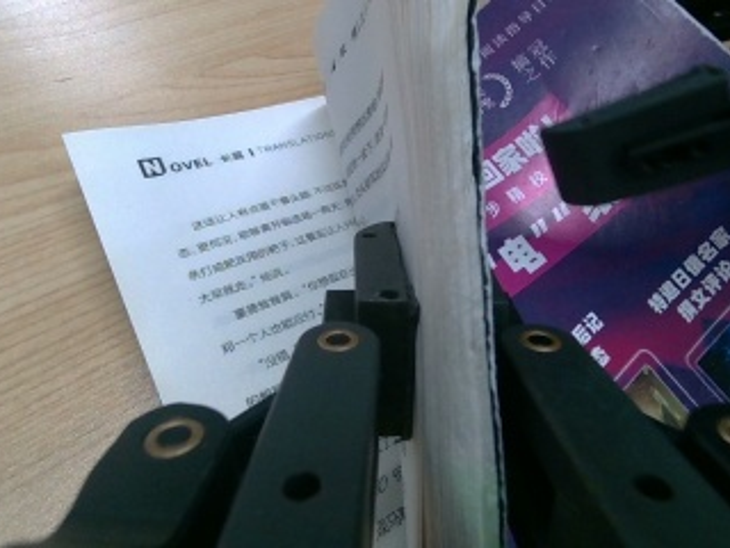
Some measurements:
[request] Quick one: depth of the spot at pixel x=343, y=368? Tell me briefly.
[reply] Approximately 7.0 centimeters.
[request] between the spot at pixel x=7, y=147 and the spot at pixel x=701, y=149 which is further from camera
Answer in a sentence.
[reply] The spot at pixel x=7, y=147 sits farther back.
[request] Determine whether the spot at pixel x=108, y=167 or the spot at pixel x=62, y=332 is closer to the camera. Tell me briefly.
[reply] Closer: the spot at pixel x=62, y=332
